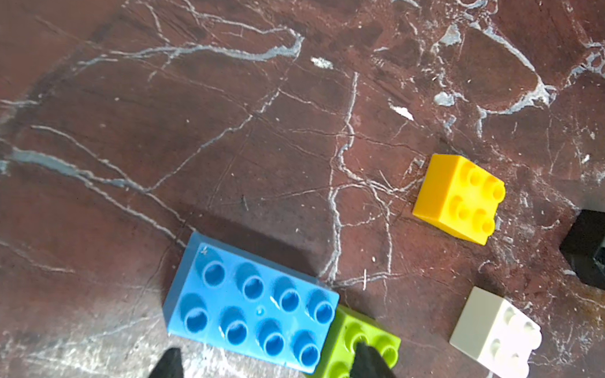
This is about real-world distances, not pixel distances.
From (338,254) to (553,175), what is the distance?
5.99 inches

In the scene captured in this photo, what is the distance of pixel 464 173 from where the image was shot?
0.19 metres

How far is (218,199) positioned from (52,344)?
0.08 meters

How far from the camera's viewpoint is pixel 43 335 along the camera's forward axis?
139 mm

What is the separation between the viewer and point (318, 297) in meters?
0.16

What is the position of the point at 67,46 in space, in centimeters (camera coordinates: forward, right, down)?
(13.1, -8.7, -4.9)

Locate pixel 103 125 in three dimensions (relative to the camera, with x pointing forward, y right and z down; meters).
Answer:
(0.139, -0.076, -0.023)

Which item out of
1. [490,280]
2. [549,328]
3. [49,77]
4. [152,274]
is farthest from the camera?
[549,328]

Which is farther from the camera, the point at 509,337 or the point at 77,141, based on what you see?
the point at 509,337

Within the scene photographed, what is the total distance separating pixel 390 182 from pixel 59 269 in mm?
149

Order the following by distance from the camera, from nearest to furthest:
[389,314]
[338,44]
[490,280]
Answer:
[338,44]
[389,314]
[490,280]

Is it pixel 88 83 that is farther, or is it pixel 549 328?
pixel 549 328

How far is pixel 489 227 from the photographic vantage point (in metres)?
0.20

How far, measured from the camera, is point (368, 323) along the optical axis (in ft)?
0.59

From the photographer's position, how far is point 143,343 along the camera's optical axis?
155 mm

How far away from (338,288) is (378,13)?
0.13m

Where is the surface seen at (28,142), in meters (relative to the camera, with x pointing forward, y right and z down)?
(0.129, -0.098, -0.016)

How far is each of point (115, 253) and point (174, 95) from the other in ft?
0.20

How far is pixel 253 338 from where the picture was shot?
154 millimetres

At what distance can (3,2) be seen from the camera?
120 mm

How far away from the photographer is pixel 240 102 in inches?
6.34

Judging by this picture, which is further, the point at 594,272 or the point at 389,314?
the point at 594,272

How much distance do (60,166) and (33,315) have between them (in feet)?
0.17
